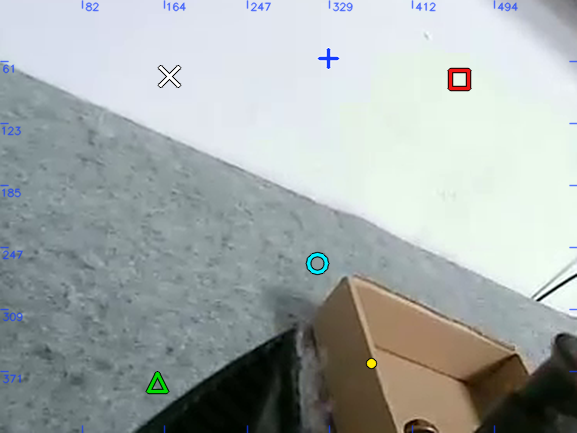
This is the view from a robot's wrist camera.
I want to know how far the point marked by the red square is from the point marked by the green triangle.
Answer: 35.0 centimetres
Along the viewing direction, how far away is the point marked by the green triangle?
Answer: 30.6 centimetres
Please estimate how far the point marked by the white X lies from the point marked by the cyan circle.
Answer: 16.0 centimetres
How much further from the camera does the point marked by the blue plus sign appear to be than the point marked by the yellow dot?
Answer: 15.0 centimetres
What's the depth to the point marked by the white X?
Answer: 47.5 centimetres
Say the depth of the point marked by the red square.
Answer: 54.0 centimetres
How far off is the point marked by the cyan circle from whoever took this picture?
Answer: 48.7 centimetres
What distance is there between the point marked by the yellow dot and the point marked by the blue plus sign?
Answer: 23.8 centimetres
